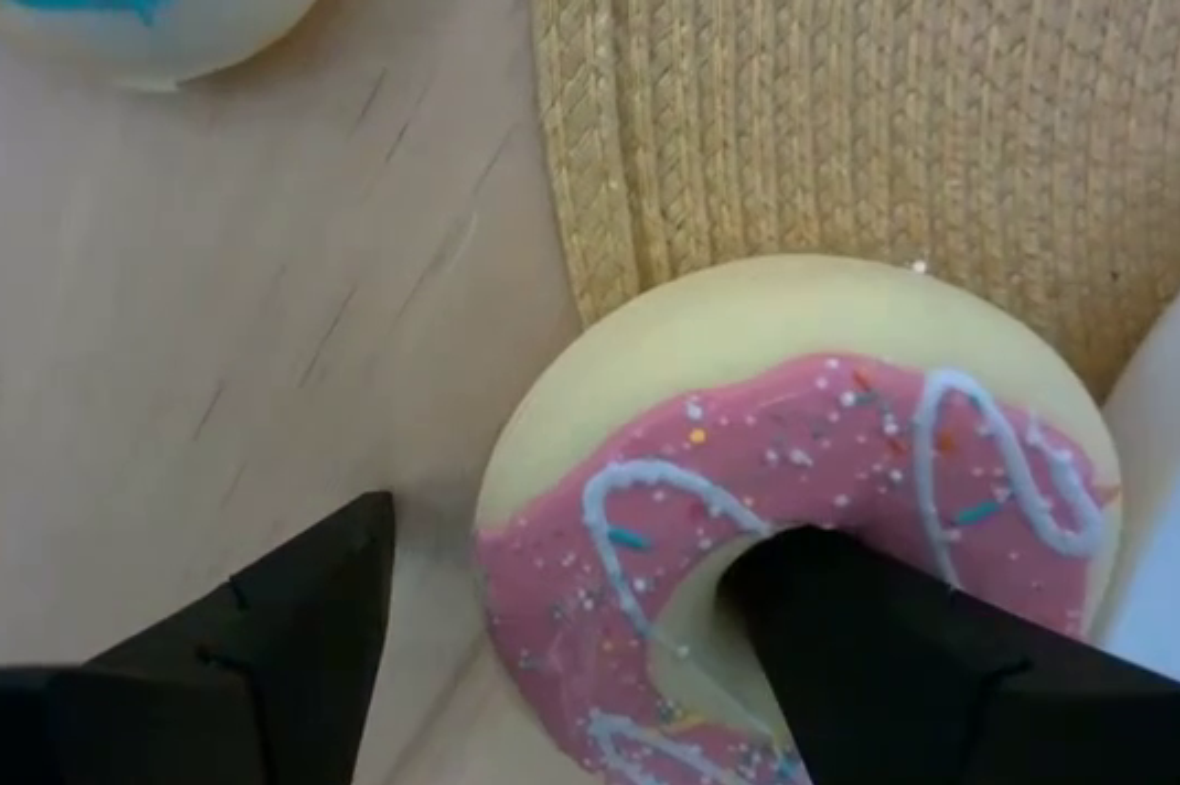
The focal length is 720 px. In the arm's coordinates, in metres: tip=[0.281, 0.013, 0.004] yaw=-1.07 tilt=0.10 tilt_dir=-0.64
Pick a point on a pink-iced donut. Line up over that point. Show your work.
Pink-iced donut: at (845, 428)
Where the gripper would land: (572, 529)
Offset right in the picture ≈ 0.023 m
Offset up in the picture ≈ 0.026 m
Picture right, in the arm's axes = (cos(yaw), sin(yaw)) = (cos(-1.07), sin(-1.07)) = (0.480, -0.877)
Picture up, in the arm's axes = (-sin(yaw), cos(yaw)) = (0.877, 0.480)
Move = offset right × picture right + offset up × picture up = 0.023 × (0.480, -0.877) + 0.026 × (0.877, 0.480) = (0.034, -0.008) m
Target = tip + move = (0.281, 0.013) + (0.034, -0.008) = (0.315, 0.005) m
Distance to move = √(0.034² + (-0.008)²) = 0.035 m
Lined up already (within 0.02 m)? 0.035 ≥ 0.02, so no
